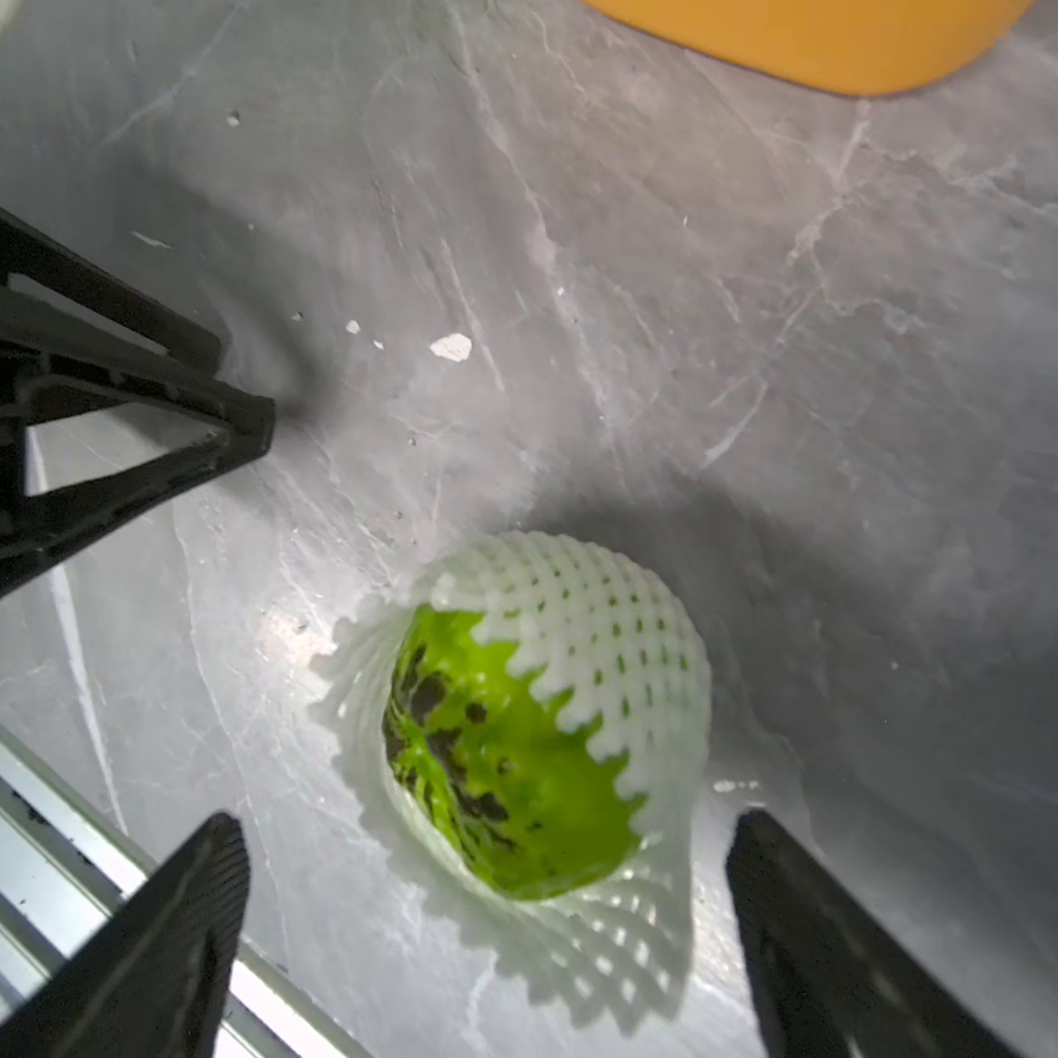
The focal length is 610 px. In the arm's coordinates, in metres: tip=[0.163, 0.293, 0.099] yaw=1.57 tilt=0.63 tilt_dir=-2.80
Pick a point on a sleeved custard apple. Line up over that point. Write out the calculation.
Sleeved custard apple: at (505, 770)
Where the gripper would land: (497, 803)
Gap right in the picture ≈ 0.002 m
Gap up in the picture ≈ 0.006 m
Picture right, in the arm's axes = (cos(yaw), sin(yaw)) = (cos(1.57), sin(1.57)) = (0.001, 1.000)
Picture up, in the arm's axes = (-sin(yaw), cos(yaw)) = (-1.000, 0.001)
Move = gap right × picture right + gap up × picture up = 0.002 × (0.001, 1.000) + 0.006 × (-1.000, 0.001) = (-0.006, 0.002) m
Target = tip + move = (0.163, 0.293) + (-0.006, 0.002) = (0.157, 0.295) m
Length of the move = √((-0.006)² + 0.002²) = 0.006 m
Lined up to begin with (within 0.02 m)? 0.006 < 0.02, so yes
